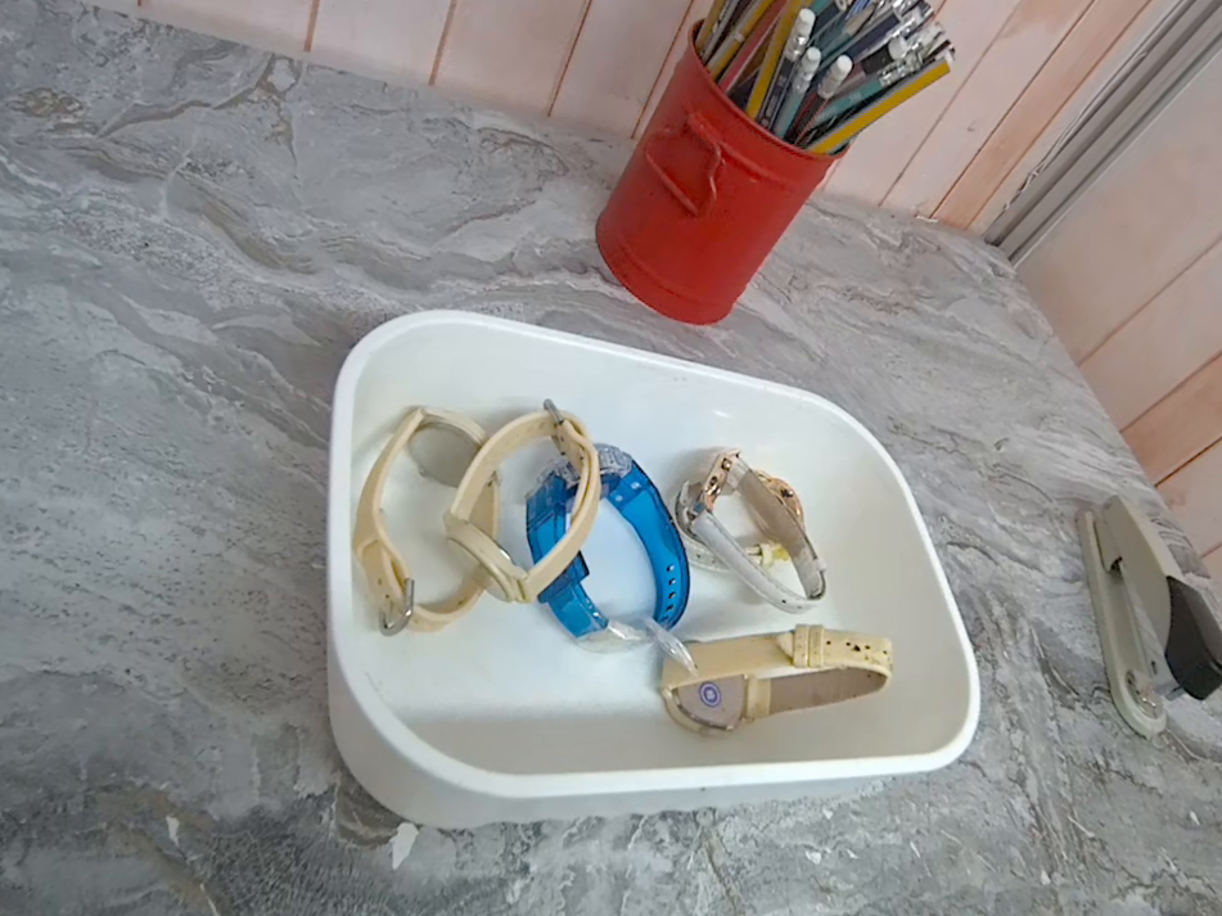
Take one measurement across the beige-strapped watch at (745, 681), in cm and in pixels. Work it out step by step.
True size ≈ 8.8 cm
Opposite edges: (662, 694), (893, 660)
Size in the image = √((893 - 662)² + (694 - 660)²) = 233 px
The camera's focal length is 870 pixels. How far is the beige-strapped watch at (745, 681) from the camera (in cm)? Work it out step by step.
Depth = focal length · true size / size in the image = 870 · 8.8 / 233 = 32.9 cm
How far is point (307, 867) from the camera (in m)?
0.247
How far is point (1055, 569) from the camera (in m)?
0.534
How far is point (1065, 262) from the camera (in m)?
0.796
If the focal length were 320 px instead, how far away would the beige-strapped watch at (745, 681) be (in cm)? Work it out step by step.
Depth = focal length · true size / size in the image = 320 · 8.8 / 233 = 12.1 cm
